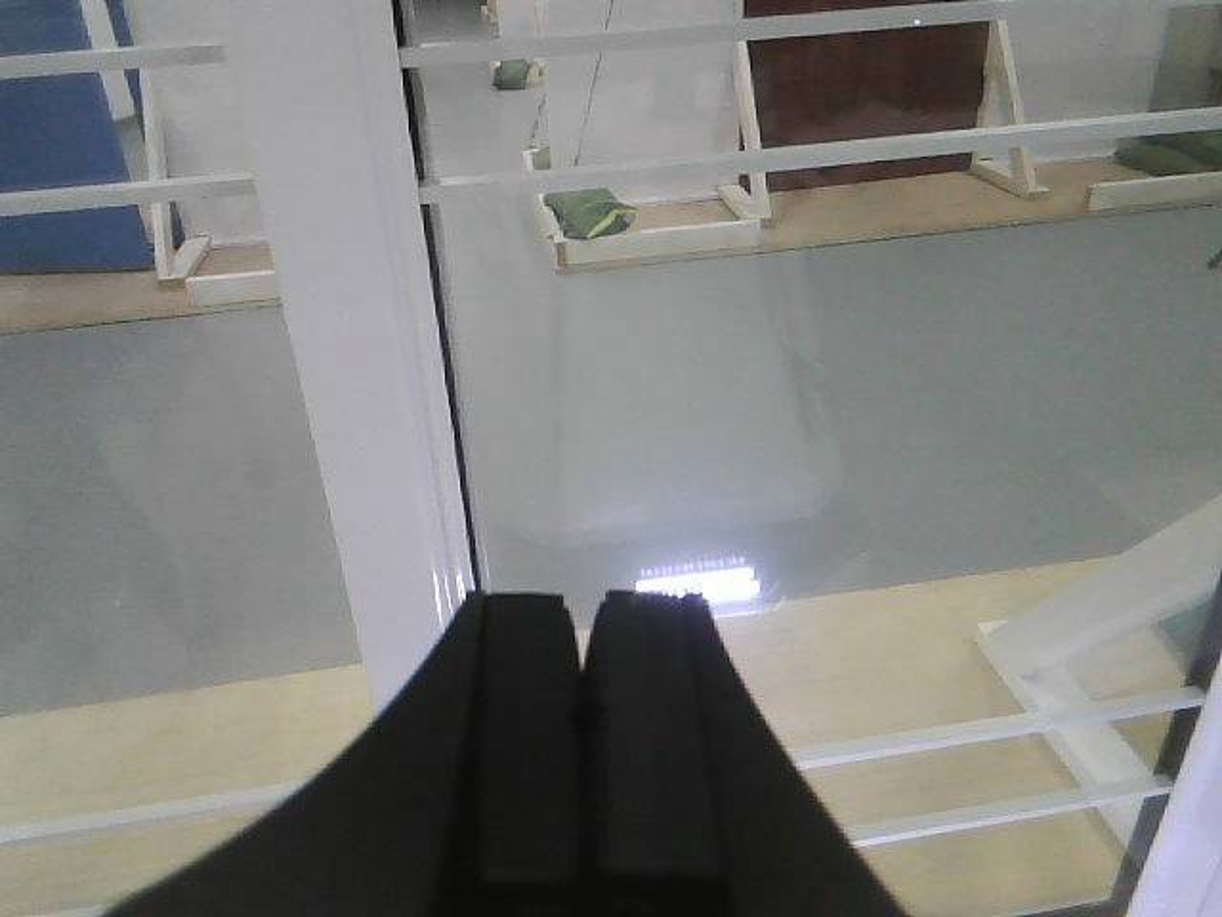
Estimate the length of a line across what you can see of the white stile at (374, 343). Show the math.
Real span: about 7.8 cm
Edge pixels: (295, 355), (437, 334)
Span in pixels = sqrt((437 - 295)^2 + (355 - 334)^2) = 144 px
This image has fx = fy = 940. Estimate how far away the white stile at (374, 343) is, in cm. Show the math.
Depth = focal length * real span / span in pixels = 940 * 7.8 / 144 = 50.9 cm
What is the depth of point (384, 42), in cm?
44.1
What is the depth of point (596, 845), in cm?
7.6
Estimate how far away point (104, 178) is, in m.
0.478
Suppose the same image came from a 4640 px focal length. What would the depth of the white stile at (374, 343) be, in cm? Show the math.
Depth = focal length * real span / span in pixels = 4640 * 7.8 / 144 = 251.3 cm
